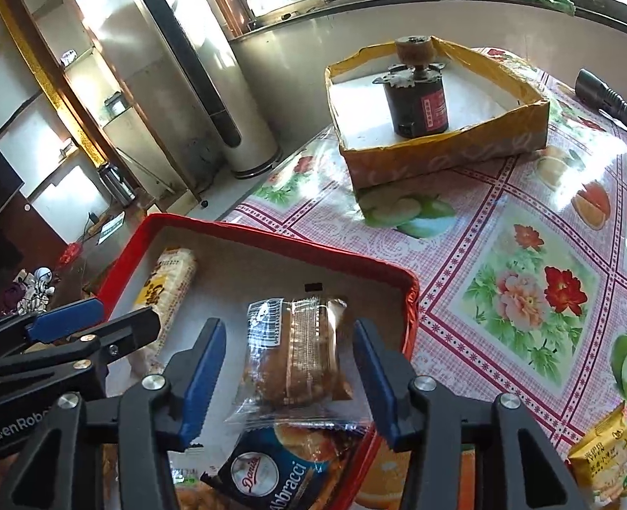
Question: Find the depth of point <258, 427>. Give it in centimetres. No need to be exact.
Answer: Around 13 cm.

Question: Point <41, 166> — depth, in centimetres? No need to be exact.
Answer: Around 121 cm.

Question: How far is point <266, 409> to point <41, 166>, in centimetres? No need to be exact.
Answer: Around 202 cm.

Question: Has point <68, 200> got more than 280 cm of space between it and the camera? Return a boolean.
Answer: False

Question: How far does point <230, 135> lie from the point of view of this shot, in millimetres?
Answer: Around 1733 mm.

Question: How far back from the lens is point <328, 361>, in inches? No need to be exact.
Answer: Around 5 in.

